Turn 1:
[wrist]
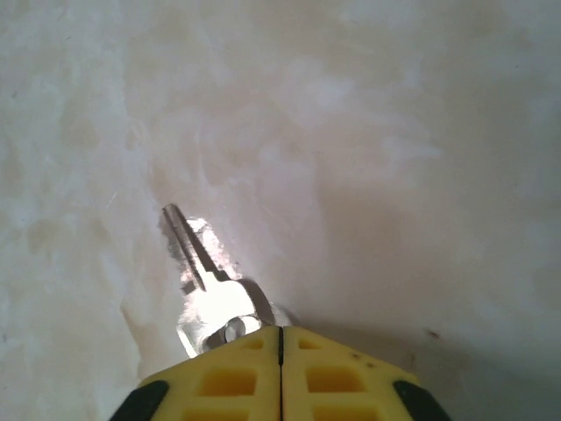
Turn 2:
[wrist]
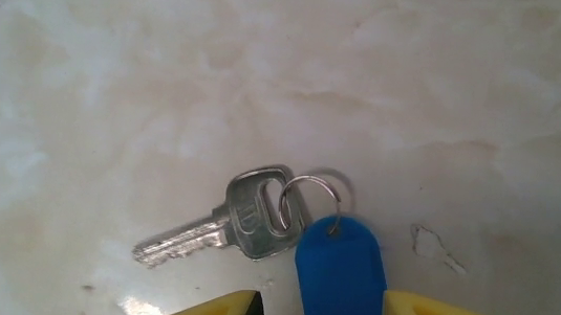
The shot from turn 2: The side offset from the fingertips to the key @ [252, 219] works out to 2.0cm left.
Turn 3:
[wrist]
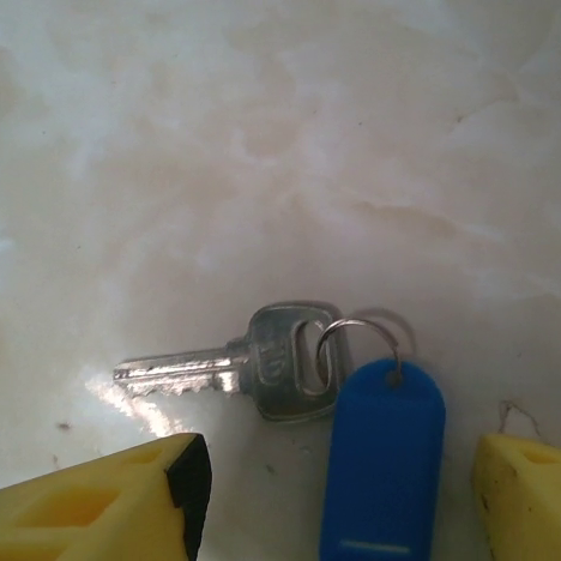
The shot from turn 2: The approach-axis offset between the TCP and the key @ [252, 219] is 2.8cm.
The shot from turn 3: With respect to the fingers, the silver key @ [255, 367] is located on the left.
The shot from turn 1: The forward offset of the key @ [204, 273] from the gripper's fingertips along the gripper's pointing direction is 1.9cm.
